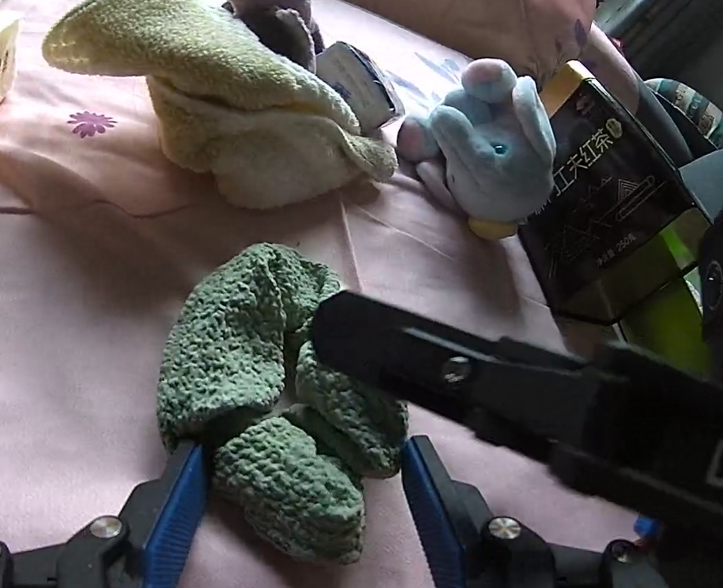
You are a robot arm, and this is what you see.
The photo places the point at [63, 132] at a depth of 150 mm.
The range from the camera to the point at [91, 518] is 85 mm.
Of the point at [309, 306] and the point at [287, 140], the lower depth value goes to the point at [309, 306].
Measured point to point, the point at [309, 306] and the point at [256, 351] are 27 mm apart.
The distance between the lens and the point at [256, 351] is 120 mm.
